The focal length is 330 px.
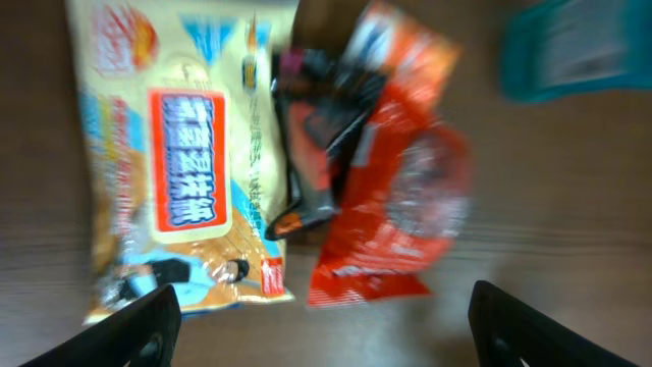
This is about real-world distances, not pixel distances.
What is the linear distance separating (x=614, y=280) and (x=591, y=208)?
98mm

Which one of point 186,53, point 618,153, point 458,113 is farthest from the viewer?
point 618,153

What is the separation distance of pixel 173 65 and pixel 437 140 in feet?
0.601

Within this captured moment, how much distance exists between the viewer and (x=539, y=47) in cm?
25.8

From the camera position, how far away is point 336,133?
0.734 ft

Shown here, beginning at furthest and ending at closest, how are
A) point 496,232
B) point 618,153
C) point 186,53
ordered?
point 618,153 > point 496,232 > point 186,53

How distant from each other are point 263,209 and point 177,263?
2.52 inches

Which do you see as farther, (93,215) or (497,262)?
(497,262)

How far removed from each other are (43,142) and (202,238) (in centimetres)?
12.1

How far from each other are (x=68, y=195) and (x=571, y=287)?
0.467 metres

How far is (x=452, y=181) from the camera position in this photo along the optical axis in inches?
9.96

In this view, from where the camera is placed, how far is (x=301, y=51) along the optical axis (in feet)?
0.743

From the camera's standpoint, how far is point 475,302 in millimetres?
92

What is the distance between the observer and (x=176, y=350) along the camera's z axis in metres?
0.255

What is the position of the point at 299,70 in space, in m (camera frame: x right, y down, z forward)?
(-0.019, -0.078, 0.227)

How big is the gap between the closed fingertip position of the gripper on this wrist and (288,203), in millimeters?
145

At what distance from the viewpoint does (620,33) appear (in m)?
0.204

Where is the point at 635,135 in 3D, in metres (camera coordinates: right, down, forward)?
(0.322, -0.052, 0.342)

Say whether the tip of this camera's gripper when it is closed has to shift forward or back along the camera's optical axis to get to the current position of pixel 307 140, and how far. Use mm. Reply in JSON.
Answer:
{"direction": "forward", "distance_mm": 128}

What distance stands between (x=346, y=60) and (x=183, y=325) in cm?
23.2

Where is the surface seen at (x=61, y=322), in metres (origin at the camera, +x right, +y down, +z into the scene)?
(-0.188, 0.098, 0.232)

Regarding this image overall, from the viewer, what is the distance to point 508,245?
1.054 feet

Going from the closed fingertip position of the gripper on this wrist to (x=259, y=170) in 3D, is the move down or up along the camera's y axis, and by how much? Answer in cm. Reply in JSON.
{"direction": "up", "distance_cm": 4.3}

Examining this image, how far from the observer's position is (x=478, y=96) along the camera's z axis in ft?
0.947

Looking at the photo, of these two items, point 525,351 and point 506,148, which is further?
point 506,148

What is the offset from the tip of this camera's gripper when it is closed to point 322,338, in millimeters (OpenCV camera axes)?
(-3, 100, 190)

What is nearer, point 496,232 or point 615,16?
point 615,16
